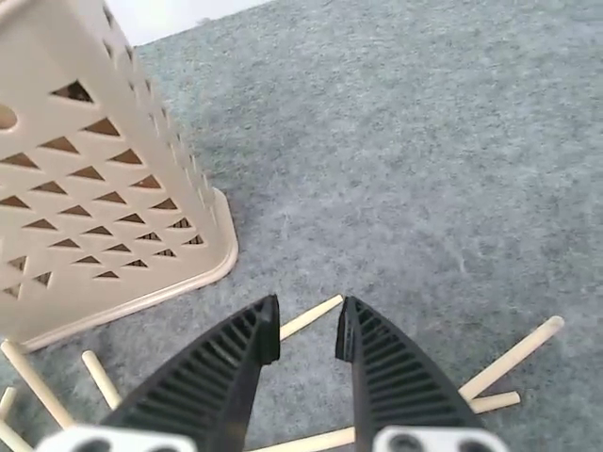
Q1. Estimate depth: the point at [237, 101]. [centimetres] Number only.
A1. 32.6

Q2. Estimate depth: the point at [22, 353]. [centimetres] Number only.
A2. 23.3

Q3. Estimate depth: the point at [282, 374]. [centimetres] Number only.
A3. 20.4

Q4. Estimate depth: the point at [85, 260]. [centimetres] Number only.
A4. 19.9

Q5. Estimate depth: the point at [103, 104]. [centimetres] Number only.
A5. 14.4

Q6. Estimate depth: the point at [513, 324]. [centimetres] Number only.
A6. 19.2

